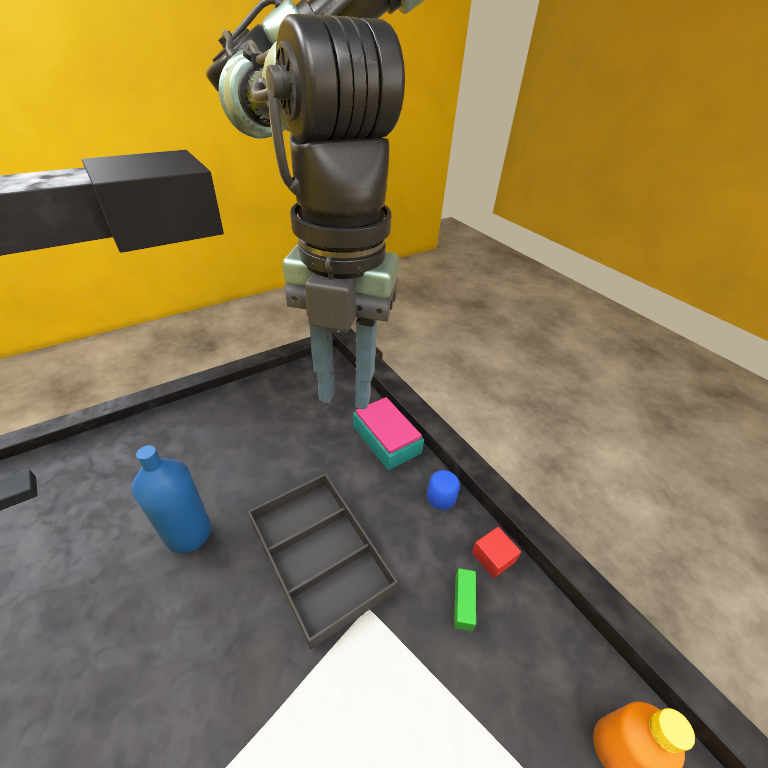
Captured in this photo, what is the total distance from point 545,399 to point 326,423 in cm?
146.1

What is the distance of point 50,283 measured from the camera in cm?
196.0

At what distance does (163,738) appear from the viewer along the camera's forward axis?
0.479 metres

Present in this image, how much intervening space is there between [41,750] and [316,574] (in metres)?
0.345

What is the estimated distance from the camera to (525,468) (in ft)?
5.550

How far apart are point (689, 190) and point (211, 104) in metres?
2.751

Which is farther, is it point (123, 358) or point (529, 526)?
point (123, 358)

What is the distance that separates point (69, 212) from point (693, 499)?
2.073 metres

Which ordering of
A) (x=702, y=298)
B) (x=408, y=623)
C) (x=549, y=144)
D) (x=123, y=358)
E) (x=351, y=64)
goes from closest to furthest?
(x=351, y=64) < (x=408, y=623) < (x=123, y=358) < (x=702, y=298) < (x=549, y=144)

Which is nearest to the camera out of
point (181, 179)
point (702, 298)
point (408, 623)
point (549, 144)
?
point (408, 623)

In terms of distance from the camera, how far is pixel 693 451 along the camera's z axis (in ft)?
5.923

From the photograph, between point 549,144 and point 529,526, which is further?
point 549,144

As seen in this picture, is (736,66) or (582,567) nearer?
(582,567)

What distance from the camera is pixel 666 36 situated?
2398mm

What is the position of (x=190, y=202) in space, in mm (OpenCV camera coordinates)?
(-303, -284, 649)

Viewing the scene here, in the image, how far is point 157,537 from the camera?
2.155 feet

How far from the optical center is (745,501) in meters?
1.625

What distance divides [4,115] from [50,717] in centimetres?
205.7

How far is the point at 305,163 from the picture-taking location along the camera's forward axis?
24.5 cm

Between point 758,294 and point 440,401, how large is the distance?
209.3cm

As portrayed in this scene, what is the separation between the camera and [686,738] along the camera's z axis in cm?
39.9

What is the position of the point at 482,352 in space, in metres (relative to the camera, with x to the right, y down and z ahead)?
(0.536, -0.172, 2.262)

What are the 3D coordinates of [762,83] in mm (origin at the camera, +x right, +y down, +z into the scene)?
(1952, -1550, 2142)
